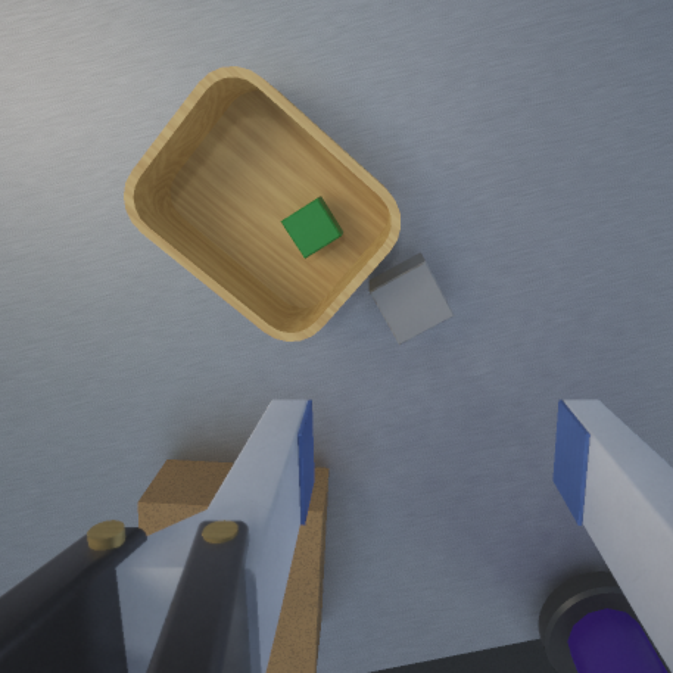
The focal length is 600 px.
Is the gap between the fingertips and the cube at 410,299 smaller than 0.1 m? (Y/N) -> N
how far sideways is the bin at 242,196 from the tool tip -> left: 0.100 m
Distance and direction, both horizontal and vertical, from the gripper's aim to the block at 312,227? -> left: 0.052 m / up: 0.027 m
